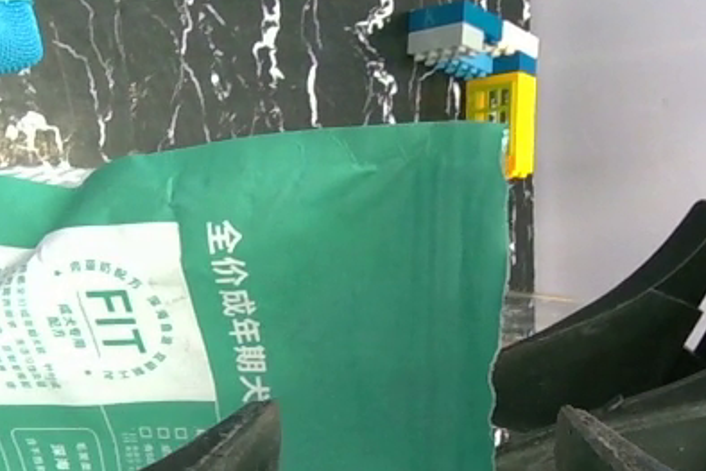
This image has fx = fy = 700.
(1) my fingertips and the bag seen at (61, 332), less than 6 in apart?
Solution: yes
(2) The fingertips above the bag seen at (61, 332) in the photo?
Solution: no
